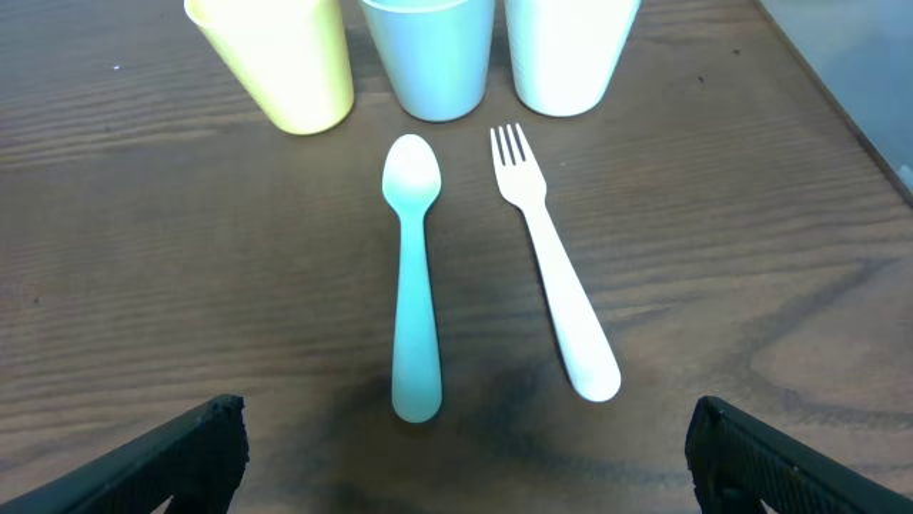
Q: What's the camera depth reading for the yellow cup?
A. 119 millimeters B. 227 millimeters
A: B
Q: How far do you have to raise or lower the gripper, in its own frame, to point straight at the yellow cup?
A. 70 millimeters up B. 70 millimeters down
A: A
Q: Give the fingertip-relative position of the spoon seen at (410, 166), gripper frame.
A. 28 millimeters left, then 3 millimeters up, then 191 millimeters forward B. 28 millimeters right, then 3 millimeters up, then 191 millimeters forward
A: A
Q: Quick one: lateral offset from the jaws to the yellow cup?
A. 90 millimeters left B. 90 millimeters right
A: A
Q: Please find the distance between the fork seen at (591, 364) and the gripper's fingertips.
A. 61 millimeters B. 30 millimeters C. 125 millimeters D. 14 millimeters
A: C
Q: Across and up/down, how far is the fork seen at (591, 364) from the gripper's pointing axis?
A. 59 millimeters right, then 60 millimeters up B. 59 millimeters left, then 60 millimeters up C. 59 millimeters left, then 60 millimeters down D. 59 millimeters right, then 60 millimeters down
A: D
